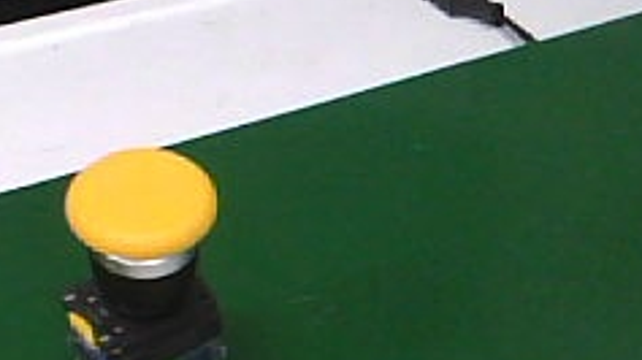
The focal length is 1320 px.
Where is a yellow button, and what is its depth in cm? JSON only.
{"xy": [142, 204], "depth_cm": 32.0}
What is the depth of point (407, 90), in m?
0.472
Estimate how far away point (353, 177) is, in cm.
44.4
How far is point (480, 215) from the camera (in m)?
0.431
